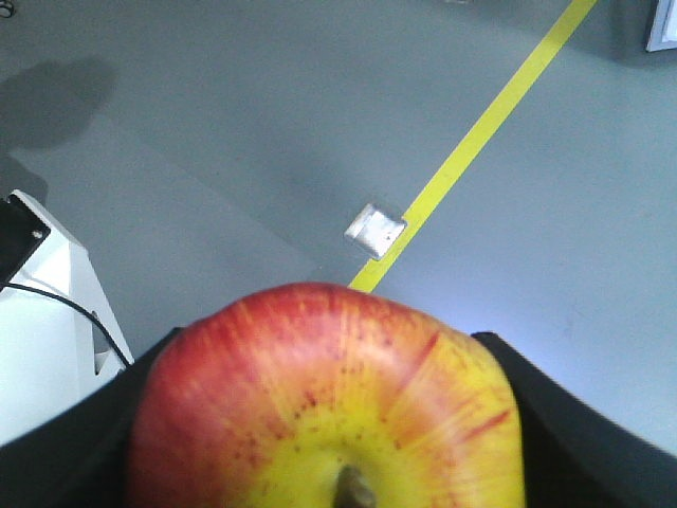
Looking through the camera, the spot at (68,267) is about 21.6 in away.
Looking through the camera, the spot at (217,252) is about 53.1 in away.
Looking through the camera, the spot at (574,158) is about 45.3 in away.
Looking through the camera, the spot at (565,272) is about 41.3 in away.
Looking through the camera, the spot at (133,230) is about 58.3 in away.
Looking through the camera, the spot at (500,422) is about 3.5 in away.
